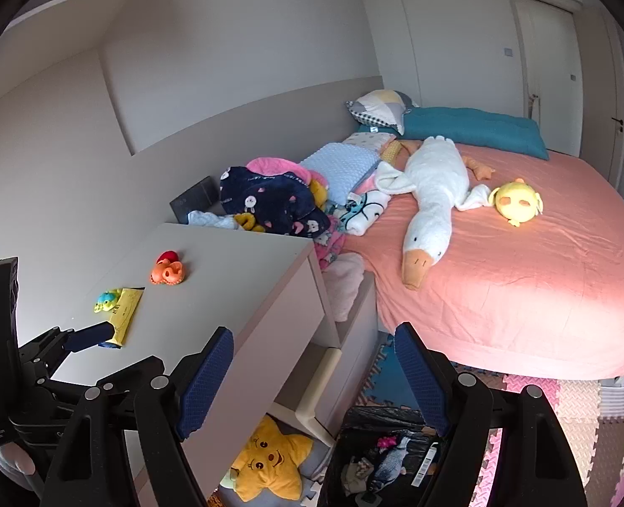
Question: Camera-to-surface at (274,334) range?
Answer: 355 millimeters or so.

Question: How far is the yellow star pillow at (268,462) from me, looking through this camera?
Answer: 628 millimeters.

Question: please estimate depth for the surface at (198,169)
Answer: Approximately 722 millimeters.

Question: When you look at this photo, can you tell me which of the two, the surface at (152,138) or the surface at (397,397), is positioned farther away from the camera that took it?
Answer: The surface at (397,397) is further away.

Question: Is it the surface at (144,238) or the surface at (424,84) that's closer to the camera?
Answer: The surface at (144,238) is nearer.

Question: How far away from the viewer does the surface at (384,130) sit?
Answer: Looks like 1584 millimeters.

